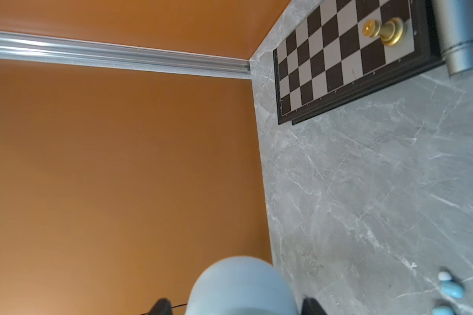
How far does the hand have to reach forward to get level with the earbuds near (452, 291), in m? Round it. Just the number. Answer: 0.13
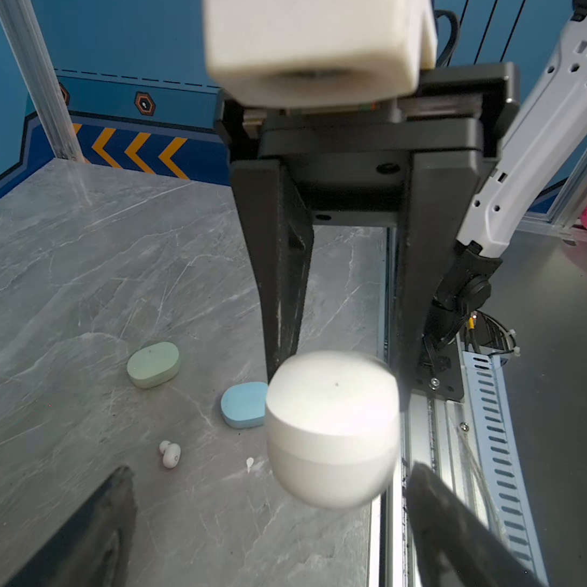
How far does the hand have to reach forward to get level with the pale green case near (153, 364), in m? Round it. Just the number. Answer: 0.27
